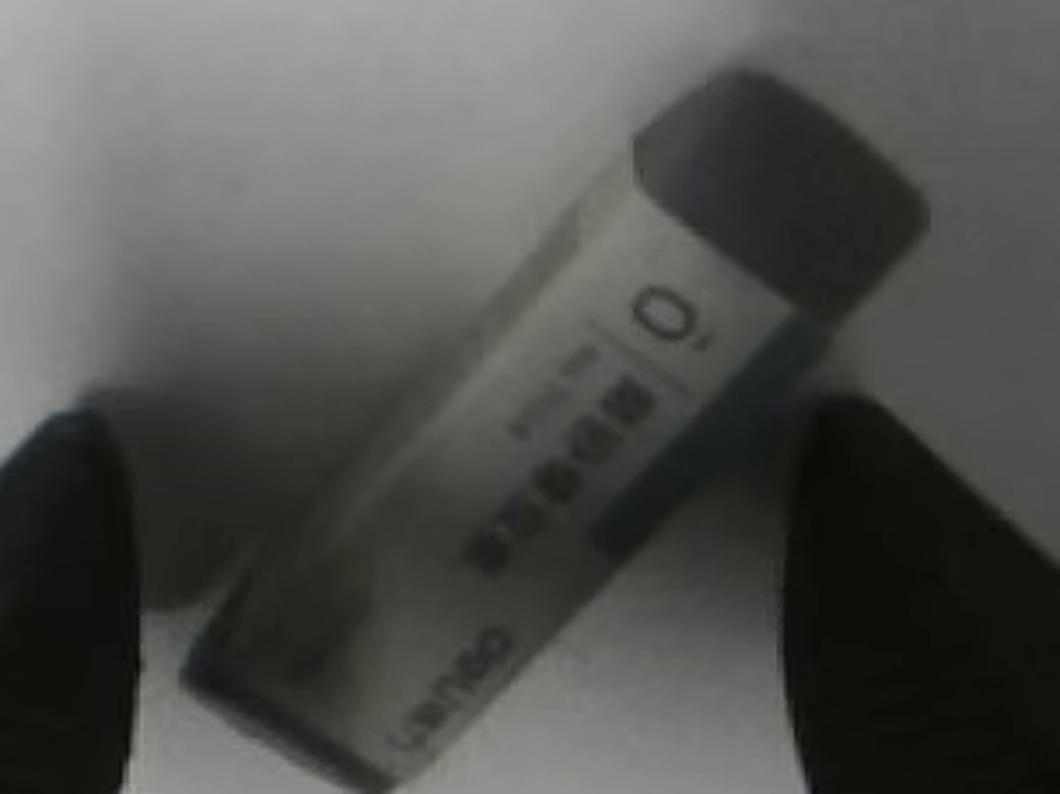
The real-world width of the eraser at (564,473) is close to 1.8 cm.
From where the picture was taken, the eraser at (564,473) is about 11.2 cm away.
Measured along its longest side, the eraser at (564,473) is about 5.8 cm.
